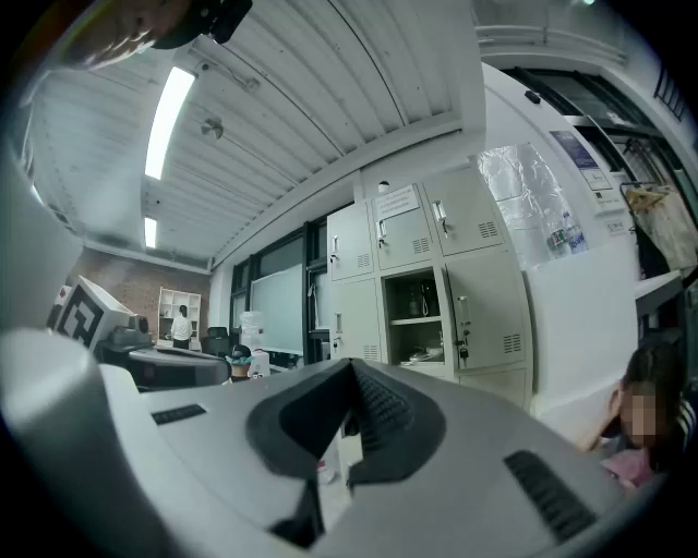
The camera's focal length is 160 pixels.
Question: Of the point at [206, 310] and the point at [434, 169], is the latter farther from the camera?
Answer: no

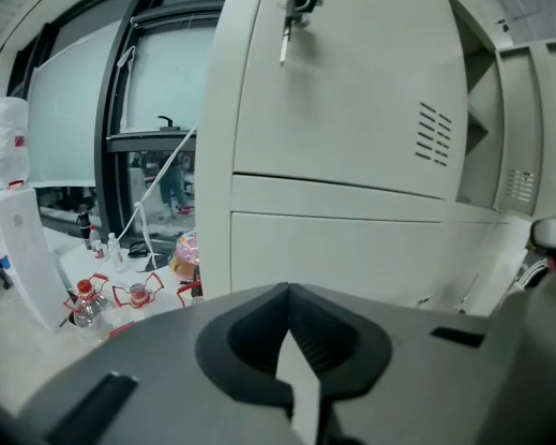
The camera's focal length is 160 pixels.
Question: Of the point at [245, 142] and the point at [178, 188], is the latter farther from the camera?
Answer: yes

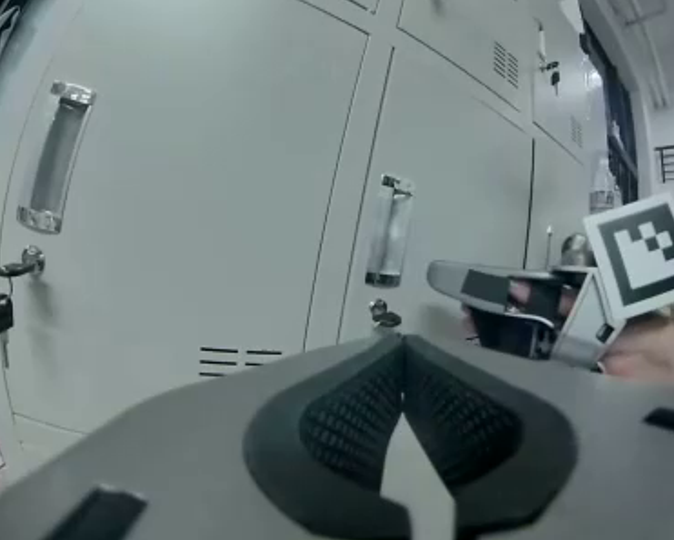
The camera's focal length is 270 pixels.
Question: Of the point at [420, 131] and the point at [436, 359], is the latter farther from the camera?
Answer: no

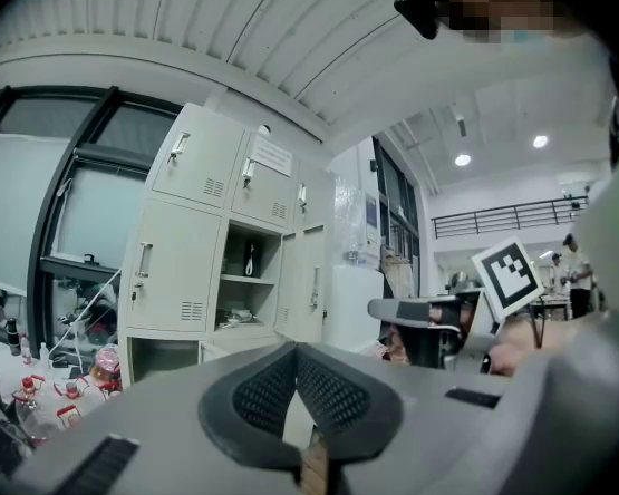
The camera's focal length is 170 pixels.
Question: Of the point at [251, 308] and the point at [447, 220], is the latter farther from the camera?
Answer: yes

